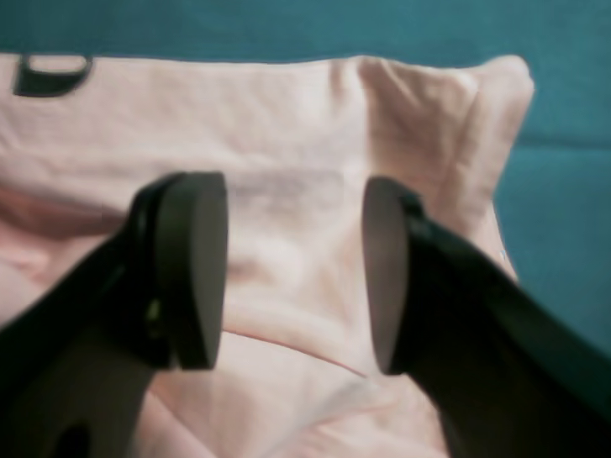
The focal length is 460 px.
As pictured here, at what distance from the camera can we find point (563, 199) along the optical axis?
0.773 feet

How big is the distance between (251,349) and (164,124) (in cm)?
10.2

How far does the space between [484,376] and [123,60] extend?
196 mm

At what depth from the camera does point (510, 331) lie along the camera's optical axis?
66 mm

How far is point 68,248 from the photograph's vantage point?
186 mm

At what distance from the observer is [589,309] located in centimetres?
23.0

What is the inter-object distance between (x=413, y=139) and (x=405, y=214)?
0.125 metres

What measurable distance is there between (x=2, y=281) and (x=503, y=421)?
0.161m

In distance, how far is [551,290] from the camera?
228mm

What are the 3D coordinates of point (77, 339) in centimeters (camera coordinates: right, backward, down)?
(-3.4, -6.7, 1.6)

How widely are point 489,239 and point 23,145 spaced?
0.207 m

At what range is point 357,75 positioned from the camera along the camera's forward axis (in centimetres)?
21.2

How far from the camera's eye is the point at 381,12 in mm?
235

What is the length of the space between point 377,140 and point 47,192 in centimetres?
14.2

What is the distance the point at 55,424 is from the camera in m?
0.063

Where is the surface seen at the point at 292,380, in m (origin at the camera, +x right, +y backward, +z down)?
(-0.005, -0.184, 0.060)

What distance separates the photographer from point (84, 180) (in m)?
0.184

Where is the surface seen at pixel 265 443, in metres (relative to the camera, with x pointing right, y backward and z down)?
(-0.016, -0.176, 0.082)
